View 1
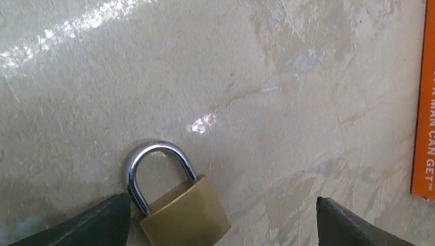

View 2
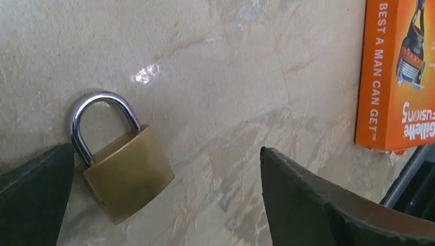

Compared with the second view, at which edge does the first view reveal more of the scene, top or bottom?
top
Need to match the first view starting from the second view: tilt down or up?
up
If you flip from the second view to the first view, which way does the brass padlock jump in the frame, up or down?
down
